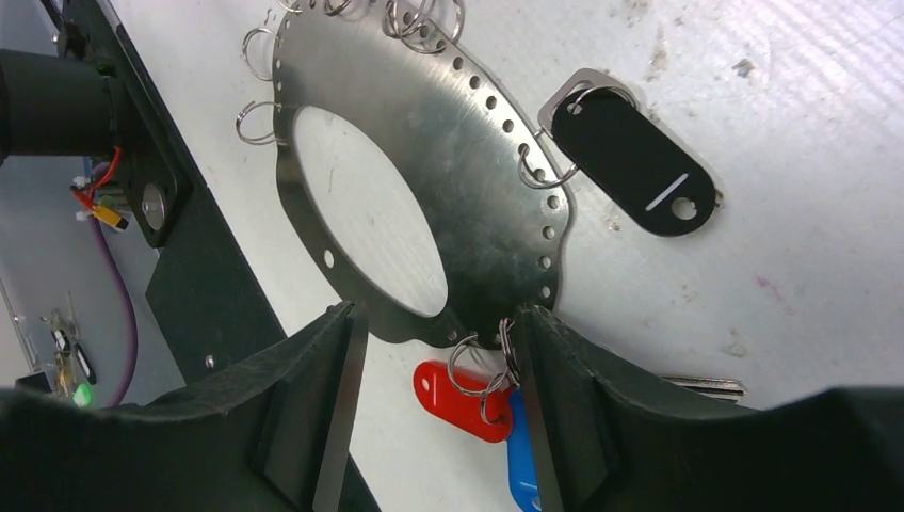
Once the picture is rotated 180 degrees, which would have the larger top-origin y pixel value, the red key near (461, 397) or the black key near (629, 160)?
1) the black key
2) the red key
1)
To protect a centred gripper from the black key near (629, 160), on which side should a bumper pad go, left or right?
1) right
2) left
1)
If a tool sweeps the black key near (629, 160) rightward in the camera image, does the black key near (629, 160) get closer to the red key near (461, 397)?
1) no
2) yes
1)
